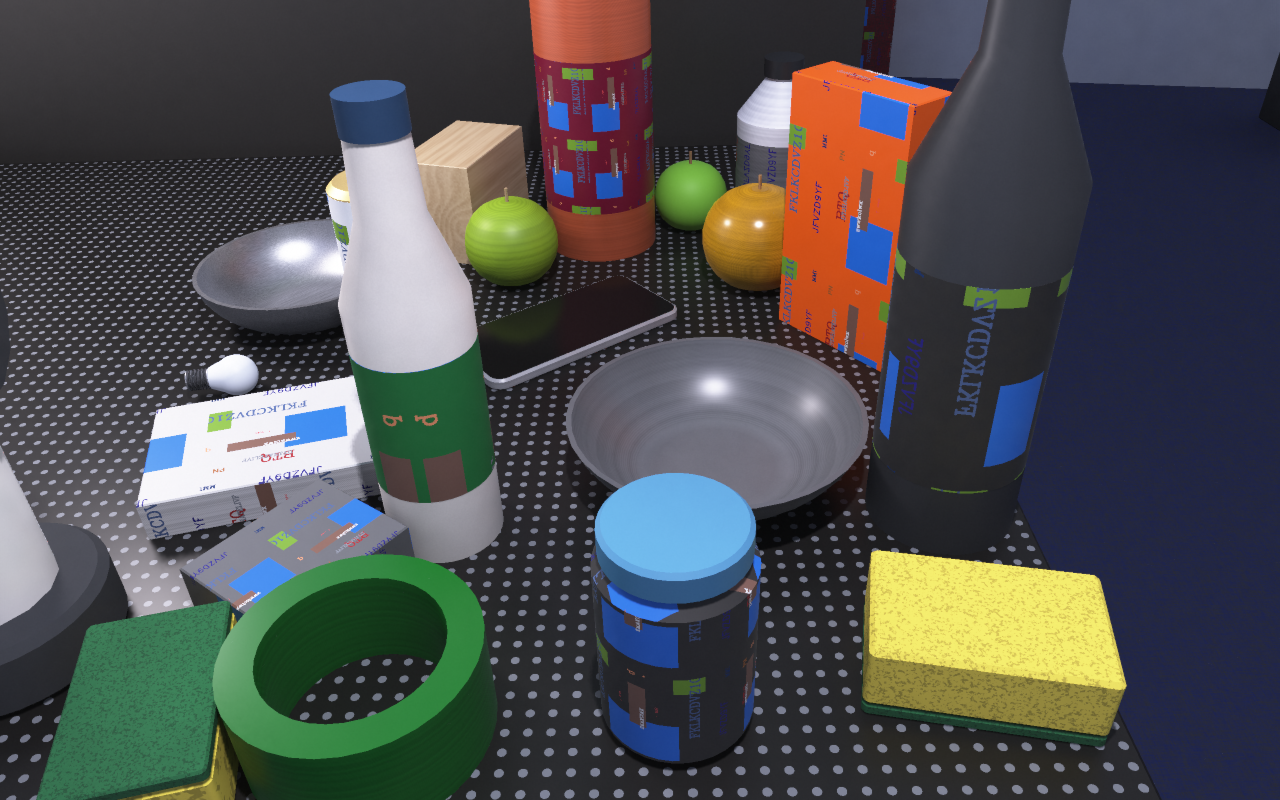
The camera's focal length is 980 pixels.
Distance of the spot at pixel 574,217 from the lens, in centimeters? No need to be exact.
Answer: About 77 centimeters.
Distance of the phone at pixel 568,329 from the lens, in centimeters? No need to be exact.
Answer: About 68 centimeters.
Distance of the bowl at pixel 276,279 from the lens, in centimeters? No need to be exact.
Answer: About 75 centimeters.
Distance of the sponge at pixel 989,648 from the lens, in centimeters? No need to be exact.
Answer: About 40 centimeters.
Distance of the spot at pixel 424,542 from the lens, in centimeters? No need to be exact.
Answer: About 49 centimeters.
